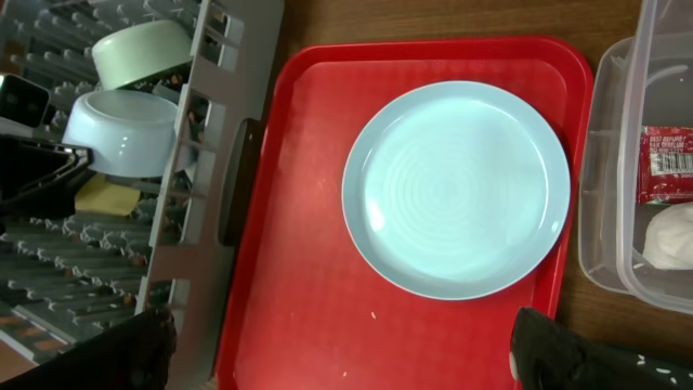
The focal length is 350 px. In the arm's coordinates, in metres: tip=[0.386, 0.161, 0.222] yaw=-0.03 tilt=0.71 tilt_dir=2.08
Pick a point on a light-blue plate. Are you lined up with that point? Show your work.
Light-blue plate: at (456, 184)
Going straight down, the gripper lands at: (451, 276)
Offset right in the image ≈ 0.007 m
Offset up in the image ≈ 0.078 m
Image right, in the arm's axes = (cos(yaw), sin(yaw)) = (cos(-0.03), sin(-0.03)) = (1.000, -0.030)
Image up, in the arm's axes = (-sin(yaw), cos(yaw)) = (0.030, 1.000)
Move = offset right × image right + offset up × image up = 0.007 × (1.000, -0.030) + 0.078 × (0.030, 1.000) = (0.009, 0.078) m
Target = tip + move = (0.386, 0.161) + (0.009, 0.078) = (0.395, 0.239) m
Distance to move = √(0.009² + 0.078²) = 0.079 m
Lined up (within 0.02 m)? 0.079 ≥ 0.02, so no
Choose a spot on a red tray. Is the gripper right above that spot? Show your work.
Red tray: at (328, 329)
Going straight down, the gripper lands at: (451, 276)
Offset right in the image ≈ -0.119 m
Offset up in the image ≈ -0.055 m
Image right, in the arm's axes = (cos(yaw), sin(yaw)) = (cos(-0.03), sin(-0.03)) = (1.000, -0.030)
Image up, in the arm's axes = (-sin(yaw), cos(yaw)) = (0.030, 1.000)
Move = offset right × image right + offset up × image up = -0.119 × (1.000, -0.030) + (-0.055) × (0.030, 1.000) = (-0.121, -0.051) m
Target = tip + move = (0.386, 0.161) + (-0.121, -0.051) = (0.265, 0.110) m
Distance to move = √((-0.121)² + (-0.051)²) = 0.131 m
Lined up (within 0.02 m)? 0.131 ≥ 0.02, so no
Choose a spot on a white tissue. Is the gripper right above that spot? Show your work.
White tissue: at (667, 252)
Going straight down, the gripper lands at: (451, 276)
Offset right in the image ≈ 0.134 m
Offset up in the image ≈ 0.019 m
Image right, in the arm's axes = (cos(yaw), sin(yaw)) = (cos(-0.03), sin(-0.03)) = (1.000, -0.030)
Image up, in the arm's axes = (-sin(yaw), cos(yaw)) = (0.030, 1.000)
Move = offset right × image right + offset up × image up = 0.134 × (1.000, -0.030) + 0.019 × (0.030, 1.000) = (0.135, 0.015) m
Target = tip + move = (0.386, 0.161) + (0.135, 0.015) = (0.521, 0.176) m
Distance to move = √(0.135² + 0.015²) = 0.136 m
Lined up (within 0.02 m)? 0.136 ≥ 0.02, so no
